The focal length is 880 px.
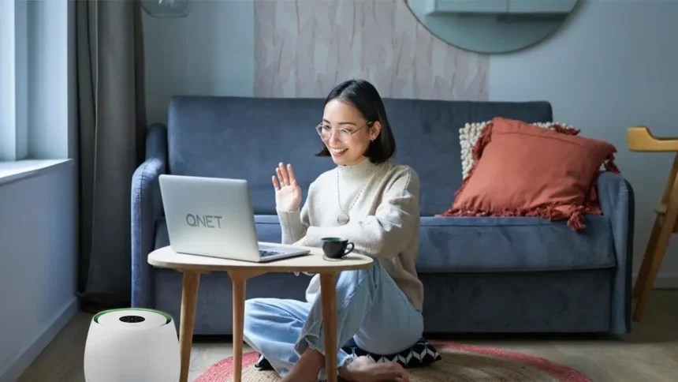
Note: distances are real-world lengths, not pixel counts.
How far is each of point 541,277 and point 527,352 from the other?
0.27 metres

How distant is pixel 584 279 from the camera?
3.00 metres

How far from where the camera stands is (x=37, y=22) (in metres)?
3.19

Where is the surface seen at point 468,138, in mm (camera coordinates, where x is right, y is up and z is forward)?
(515, 208, 3496)

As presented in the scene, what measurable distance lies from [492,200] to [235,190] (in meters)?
1.50

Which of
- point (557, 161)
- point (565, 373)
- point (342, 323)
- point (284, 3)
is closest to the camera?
point (342, 323)

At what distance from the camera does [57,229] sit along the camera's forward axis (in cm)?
306

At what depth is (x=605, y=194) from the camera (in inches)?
120

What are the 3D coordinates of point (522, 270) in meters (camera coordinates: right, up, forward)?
(0.61, -0.26, 2.94)

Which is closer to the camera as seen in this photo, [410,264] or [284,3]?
[410,264]

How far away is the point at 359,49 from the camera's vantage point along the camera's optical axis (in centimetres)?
384

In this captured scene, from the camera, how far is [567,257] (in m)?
2.94

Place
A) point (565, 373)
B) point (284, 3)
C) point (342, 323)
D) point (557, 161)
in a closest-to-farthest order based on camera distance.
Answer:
1. point (342, 323)
2. point (565, 373)
3. point (557, 161)
4. point (284, 3)

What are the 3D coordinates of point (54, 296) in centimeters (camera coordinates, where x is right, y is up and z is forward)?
(-98, -36, 301)

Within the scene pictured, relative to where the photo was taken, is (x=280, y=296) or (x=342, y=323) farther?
(x=280, y=296)

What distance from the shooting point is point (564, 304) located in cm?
299

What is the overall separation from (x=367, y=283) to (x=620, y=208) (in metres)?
1.17

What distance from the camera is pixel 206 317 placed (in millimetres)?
2898

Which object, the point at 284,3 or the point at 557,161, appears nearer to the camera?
the point at 557,161

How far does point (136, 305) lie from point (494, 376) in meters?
1.15

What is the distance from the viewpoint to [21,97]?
3141 millimetres

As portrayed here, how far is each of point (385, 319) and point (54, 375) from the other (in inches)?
38.5

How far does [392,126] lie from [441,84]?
50cm
